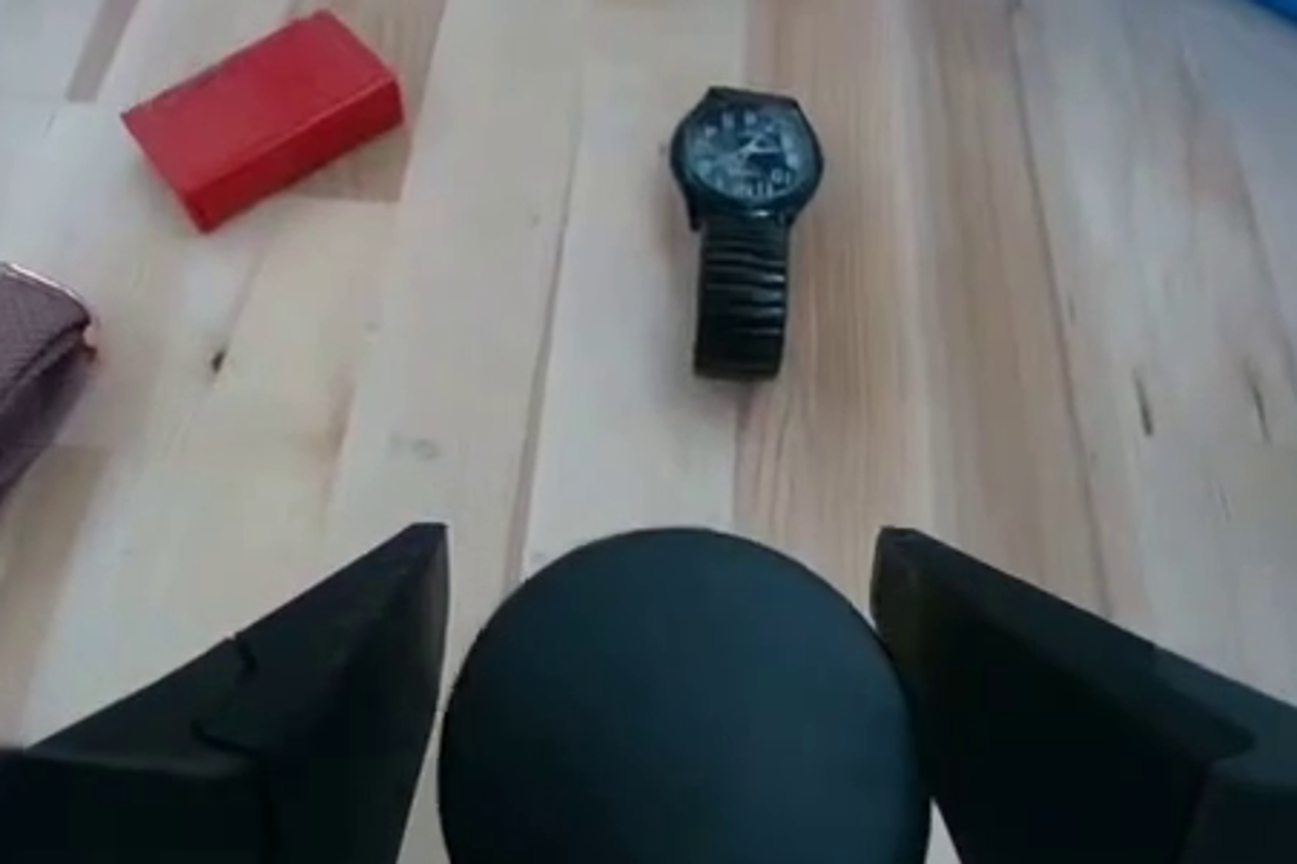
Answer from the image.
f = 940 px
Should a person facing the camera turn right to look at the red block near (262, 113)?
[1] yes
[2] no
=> 1
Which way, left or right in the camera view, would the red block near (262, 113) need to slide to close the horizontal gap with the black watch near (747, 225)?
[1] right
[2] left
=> 1
